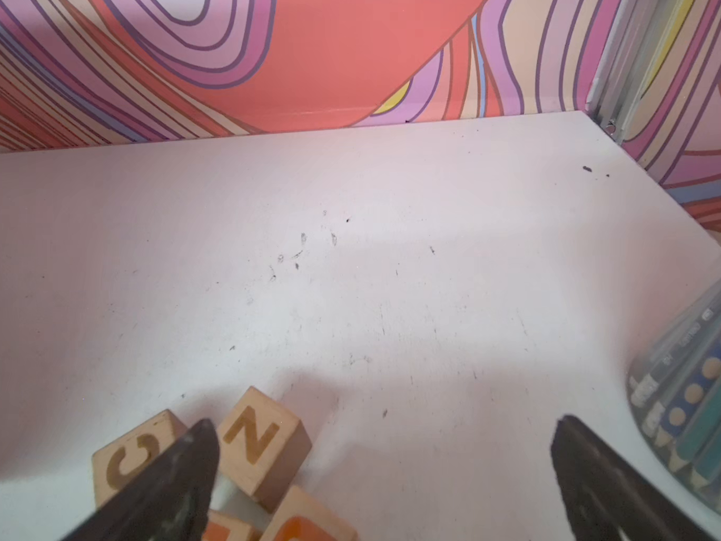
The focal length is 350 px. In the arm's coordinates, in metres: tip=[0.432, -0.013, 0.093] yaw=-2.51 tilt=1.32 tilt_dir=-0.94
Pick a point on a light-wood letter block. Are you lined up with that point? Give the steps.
Light-wood letter block: at (303, 521)
Spot straight below the gripper: (394, 521)
Gap right in the image ≈ -0.033 m
Gap up in the image ≈ -0.007 m
Image right, in the arm's axes = (cos(yaw), sin(yaw)) = (cos(-2.51), sin(-2.51)) = (-0.807, -0.590)
Image up, in the arm's axes = (-sin(yaw), cos(yaw)) = (0.590, -0.807)
Move = gap right × image right + gap up × image up = -0.033 × (-0.807, -0.590) + (-0.007) × (0.590, -0.807) = (0.023, 0.025) m
Target = tip + move = (0.432, -0.013) + (0.023, 0.025) = (0.455, 0.012) m
Distance to move = √(0.023² + 0.025²) = 0.034 m
Lined up (within 0.02 m)? 0.034 ≥ 0.02, so no
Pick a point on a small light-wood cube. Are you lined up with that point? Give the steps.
Small light-wood cube: at (260, 434)
Spot straight below the gripper: (394, 521)
Gap right in the image ≈ -0.056 m
Gap up in the image ≈ 0.021 m
Image right, in the arm's axes = (cos(yaw), sin(yaw)) = (cos(-2.51), sin(-2.51)) = (-0.807, -0.590)
Image up, in the arm's axes = (-sin(yaw), cos(yaw)) = (0.590, -0.807)
Move = gap right × image right + gap up × image up = -0.056 × (-0.807, -0.590) + 0.021 × (0.590, -0.807) = (0.058, 0.016) m
Target = tip + move = (0.432, -0.013) + (0.058, 0.016) = (0.490, 0.003) m
Distance to move = √(0.058² + 0.016²) = 0.060 m
Lined up (within 0.02 m)? 0.060 ≥ 0.02, so no
